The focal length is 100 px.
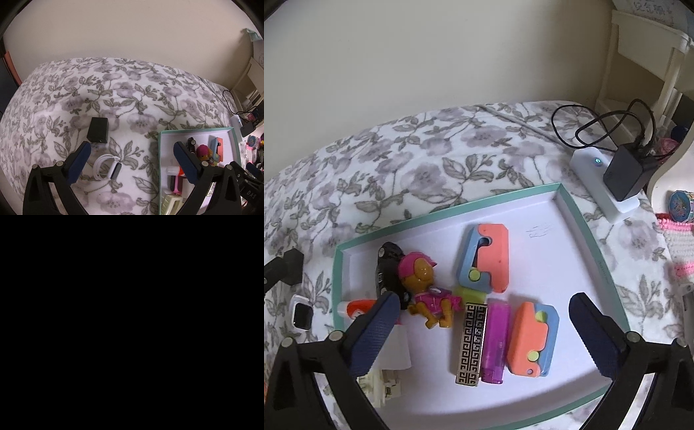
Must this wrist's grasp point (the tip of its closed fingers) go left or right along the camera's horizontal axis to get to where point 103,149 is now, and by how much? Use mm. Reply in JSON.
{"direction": "left", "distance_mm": 60}

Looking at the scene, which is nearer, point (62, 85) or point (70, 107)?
point (70, 107)

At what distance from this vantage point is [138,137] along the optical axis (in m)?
0.225

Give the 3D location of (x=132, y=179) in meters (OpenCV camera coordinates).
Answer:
(0.001, 0.131, 0.175)

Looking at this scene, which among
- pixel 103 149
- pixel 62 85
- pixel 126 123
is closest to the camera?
pixel 103 149

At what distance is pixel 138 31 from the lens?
312mm

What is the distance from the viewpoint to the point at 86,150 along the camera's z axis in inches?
3.81

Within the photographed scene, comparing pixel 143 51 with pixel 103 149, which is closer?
pixel 103 149

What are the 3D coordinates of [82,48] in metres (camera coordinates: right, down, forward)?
(-0.248, -0.331, 0.394)

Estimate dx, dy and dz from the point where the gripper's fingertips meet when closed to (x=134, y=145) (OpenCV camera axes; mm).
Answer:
(6, 35, 83)

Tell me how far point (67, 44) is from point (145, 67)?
45.1cm

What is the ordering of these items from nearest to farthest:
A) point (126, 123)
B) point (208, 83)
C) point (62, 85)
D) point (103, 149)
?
point (103, 149) < point (126, 123) < point (62, 85) < point (208, 83)

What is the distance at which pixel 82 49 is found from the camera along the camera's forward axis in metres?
0.400

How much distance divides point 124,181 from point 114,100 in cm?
20.3

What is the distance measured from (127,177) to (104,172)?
0.049 meters

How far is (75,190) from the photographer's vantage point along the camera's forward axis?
14.7cm

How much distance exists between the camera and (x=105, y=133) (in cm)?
19.9

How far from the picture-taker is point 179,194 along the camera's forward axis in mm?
138

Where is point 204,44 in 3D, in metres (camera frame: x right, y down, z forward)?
(0.321, -0.302, 0.278)

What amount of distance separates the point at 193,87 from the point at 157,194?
364mm

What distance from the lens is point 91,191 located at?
5.98 inches

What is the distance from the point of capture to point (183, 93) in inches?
12.01

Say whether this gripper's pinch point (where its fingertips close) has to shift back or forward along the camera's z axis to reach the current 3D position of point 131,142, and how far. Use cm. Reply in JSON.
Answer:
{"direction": "forward", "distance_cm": 8.7}

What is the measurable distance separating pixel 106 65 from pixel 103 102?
196 mm

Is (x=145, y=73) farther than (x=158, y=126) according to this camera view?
Yes

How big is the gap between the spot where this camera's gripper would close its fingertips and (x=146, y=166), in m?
0.101

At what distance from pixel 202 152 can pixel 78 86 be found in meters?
0.408
